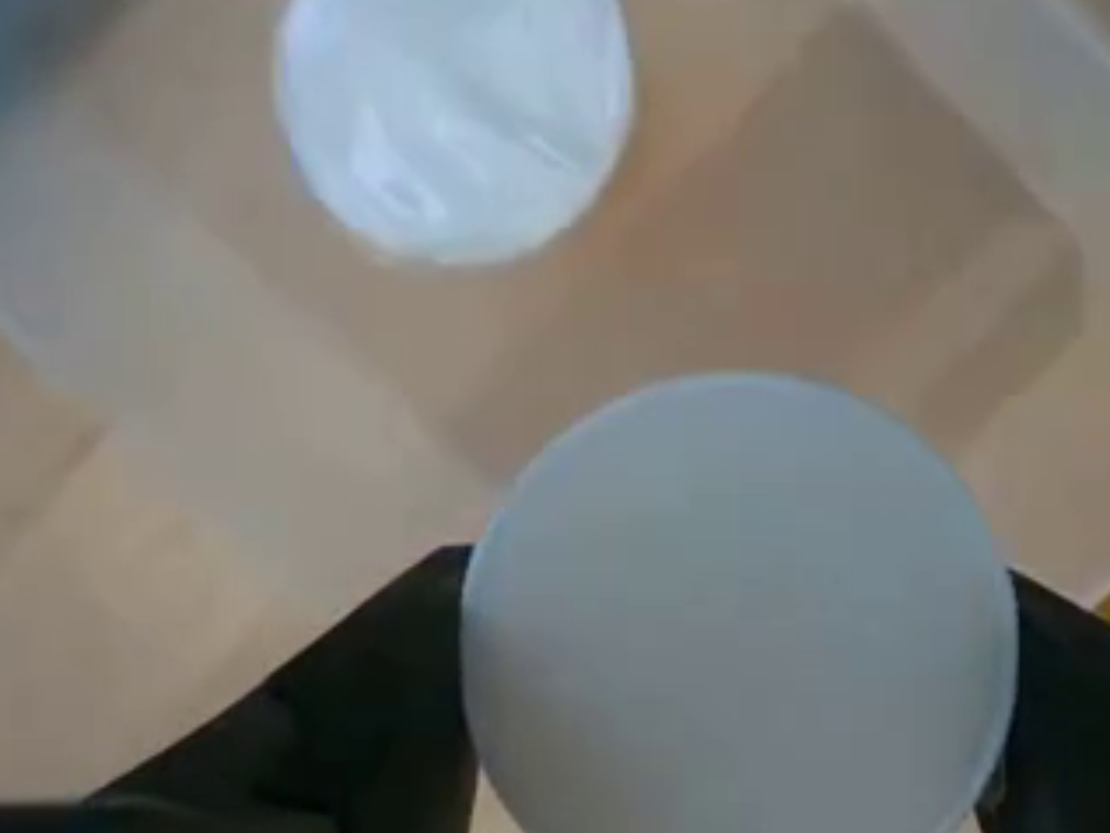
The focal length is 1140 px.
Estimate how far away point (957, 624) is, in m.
0.088
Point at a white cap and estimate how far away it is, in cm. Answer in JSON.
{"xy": [740, 596], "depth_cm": 8.9}
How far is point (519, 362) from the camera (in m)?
0.221
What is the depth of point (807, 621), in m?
0.089
